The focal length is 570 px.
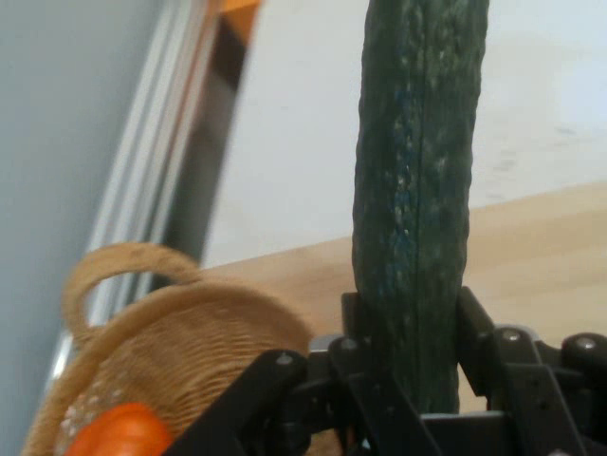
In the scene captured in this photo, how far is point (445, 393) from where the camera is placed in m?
0.166

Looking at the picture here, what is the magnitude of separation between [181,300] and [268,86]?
224mm

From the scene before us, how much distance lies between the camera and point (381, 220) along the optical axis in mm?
159

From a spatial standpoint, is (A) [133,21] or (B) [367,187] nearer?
(B) [367,187]

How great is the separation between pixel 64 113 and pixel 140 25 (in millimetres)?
152

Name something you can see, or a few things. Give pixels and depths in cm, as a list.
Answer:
- orange-red vegetable (115, 431): 38.3 cm
- cucumber (415, 199): 15.5 cm
- basket (179, 351): 42.6 cm

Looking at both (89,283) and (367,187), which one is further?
(89,283)

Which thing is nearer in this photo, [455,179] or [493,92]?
[455,179]

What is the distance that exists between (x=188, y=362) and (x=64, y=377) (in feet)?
0.291

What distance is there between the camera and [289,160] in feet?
1.587

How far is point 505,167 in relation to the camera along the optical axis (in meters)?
0.398

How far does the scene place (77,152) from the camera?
0.629m

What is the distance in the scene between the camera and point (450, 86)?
15.2cm

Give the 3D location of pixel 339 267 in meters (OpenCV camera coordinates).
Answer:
(0.026, 0.029, 0.419)

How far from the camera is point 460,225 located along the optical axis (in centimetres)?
16.1

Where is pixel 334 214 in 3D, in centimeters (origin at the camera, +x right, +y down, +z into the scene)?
(2.3, -1.0, 44.4)

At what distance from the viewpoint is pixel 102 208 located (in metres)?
0.570

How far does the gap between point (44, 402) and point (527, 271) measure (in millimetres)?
347
